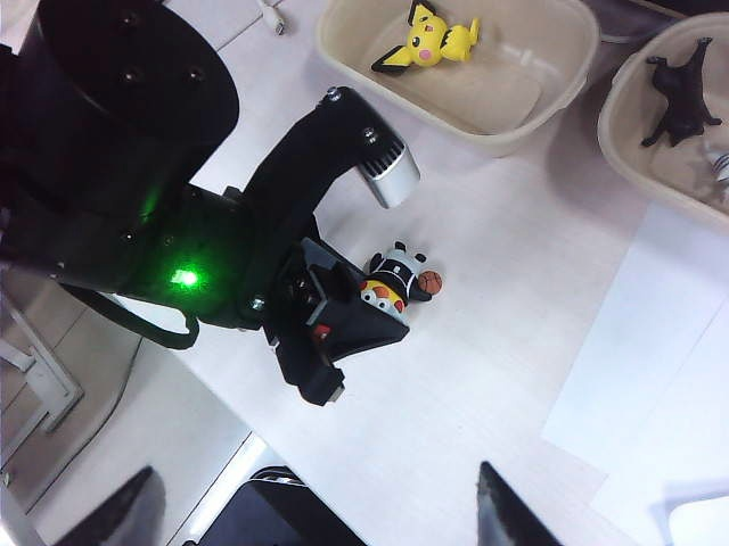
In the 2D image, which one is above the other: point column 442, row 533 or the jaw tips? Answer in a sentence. In the 2D image, the jaw tips are above point column 442, row 533.
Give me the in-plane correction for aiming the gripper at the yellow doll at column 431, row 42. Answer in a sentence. The end effector points straight at the yellow doll at column 431, row 42 after shifting 1.7 inches to the right and 1.1 inches up.
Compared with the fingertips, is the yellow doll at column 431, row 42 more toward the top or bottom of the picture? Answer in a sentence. The yellow doll at column 431, row 42 is nearer the top of the picture than the fingertips.
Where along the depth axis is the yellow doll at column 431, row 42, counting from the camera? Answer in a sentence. Along the camera's viewing axis, the yellow doll at column 431, row 42 is 14.3 inches out.
